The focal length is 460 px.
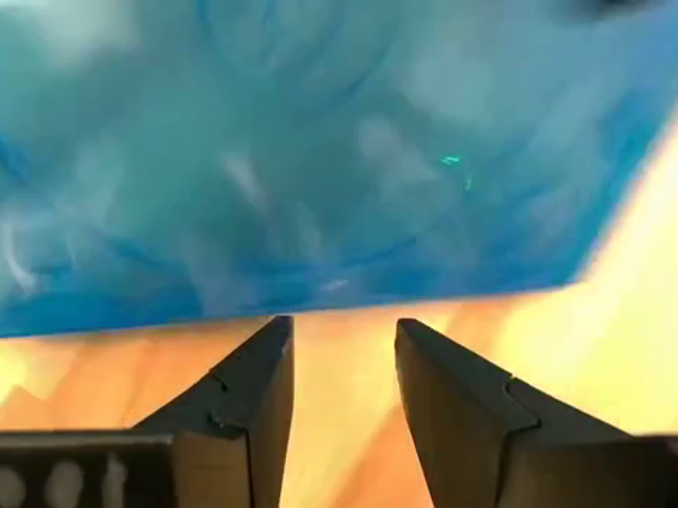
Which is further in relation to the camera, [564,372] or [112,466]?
[564,372]

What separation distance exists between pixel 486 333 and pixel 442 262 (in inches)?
1.39

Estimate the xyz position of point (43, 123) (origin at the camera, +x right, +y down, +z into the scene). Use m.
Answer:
(-0.091, -0.040, 0.134)

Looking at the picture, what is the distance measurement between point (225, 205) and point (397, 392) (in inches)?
3.75

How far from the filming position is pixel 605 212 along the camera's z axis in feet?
0.723

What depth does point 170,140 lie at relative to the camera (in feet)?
0.491

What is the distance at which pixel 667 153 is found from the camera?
23.8 centimetres

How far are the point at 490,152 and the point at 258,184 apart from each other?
10.0 cm

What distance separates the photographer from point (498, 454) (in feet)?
0.205

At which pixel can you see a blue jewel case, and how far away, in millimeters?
(273, 154), 164 millimeters

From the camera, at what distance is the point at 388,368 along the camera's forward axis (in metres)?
0.176

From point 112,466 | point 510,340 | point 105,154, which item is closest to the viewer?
point 112,466

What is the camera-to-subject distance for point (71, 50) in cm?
13.6

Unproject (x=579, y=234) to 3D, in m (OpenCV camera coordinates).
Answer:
(0.108, -0.009, 0.214)

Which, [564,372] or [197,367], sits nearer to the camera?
[197,367]

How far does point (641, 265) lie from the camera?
228 millimetres

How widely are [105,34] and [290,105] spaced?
64 mm

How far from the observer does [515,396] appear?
0.069m
